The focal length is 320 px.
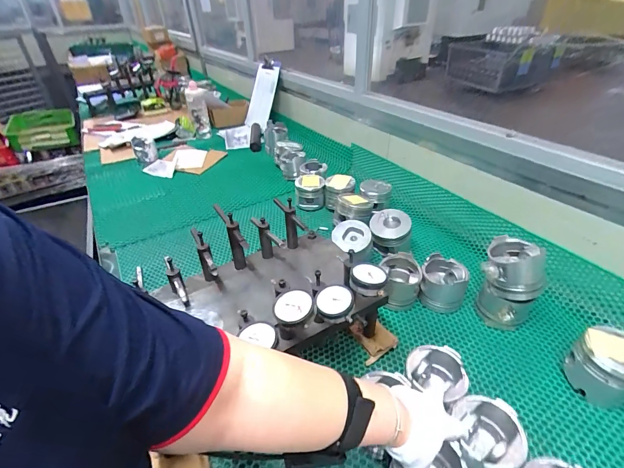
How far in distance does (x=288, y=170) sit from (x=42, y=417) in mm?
1169

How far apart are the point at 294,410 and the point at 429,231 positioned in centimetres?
77.8

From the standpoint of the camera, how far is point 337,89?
132.3 cm

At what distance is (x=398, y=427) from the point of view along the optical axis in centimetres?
35.7

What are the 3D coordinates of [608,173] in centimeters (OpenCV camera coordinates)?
(53.8, -11.0, 58.8)

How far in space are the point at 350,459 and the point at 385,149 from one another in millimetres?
1004

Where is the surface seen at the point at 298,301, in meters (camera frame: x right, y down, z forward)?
(-0.019, 0.092, 0.447)

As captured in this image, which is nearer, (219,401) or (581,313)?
(219,401)

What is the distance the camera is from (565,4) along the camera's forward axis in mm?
668

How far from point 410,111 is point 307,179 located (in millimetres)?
381

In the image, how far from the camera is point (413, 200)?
1.01m

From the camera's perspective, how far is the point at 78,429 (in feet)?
0.60

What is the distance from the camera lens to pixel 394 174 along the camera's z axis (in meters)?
1.13

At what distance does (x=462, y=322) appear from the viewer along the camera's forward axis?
691mm

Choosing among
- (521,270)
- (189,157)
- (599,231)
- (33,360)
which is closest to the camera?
(33,360)

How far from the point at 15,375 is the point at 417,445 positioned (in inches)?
15.74

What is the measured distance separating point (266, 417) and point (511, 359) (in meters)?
0.54

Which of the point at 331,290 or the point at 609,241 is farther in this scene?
the point at 609,241

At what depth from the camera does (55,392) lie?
176 millimetres

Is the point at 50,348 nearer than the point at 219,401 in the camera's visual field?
Yes

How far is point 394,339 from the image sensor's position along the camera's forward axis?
63.7 centimetres

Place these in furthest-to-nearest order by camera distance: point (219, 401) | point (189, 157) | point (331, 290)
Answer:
point (189, 157) → point (331, 290) → point (219, 401)

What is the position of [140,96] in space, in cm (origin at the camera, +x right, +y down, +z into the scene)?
(-129.2, -103.6, 244.0)
